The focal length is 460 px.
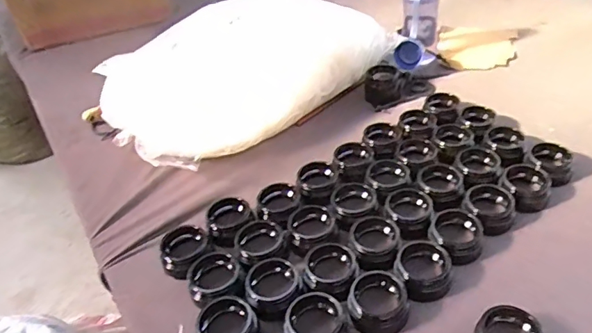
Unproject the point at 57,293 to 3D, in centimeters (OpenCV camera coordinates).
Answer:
(-69.3, 37.1, 138.9)

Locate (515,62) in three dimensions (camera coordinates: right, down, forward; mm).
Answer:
(456, -217, 935)

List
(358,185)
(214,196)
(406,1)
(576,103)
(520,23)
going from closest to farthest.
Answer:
(358,185)
(214,196)
(576,103)
(406,1)
(520,23)

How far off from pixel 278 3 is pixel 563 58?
0.601 m

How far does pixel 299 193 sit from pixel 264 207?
0.177 ft

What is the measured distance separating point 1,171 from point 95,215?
6.720 feet

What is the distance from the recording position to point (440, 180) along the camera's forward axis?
2.115ft

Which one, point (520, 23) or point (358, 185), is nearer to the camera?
point (358, 185)

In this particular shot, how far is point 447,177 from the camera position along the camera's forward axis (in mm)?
643

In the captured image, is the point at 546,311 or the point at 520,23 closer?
the point at 546,311

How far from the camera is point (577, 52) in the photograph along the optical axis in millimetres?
946

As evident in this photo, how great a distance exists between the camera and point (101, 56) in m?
1.330

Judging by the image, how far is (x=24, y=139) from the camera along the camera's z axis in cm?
245.3

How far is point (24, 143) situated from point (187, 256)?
90.51 inches

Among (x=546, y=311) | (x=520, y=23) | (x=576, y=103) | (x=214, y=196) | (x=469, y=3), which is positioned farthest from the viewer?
(x=469, y=3)

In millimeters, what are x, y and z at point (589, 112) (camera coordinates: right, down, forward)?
(512, -95, 775)

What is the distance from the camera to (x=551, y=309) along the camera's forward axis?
495 millimetres

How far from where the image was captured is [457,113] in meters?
0.767

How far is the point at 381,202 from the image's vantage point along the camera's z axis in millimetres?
602

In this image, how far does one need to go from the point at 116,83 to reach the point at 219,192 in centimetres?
27.0

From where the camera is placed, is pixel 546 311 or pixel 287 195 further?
pixel 287 195

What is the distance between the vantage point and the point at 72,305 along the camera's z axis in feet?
4.624

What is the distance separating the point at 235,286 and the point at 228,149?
28.7cm
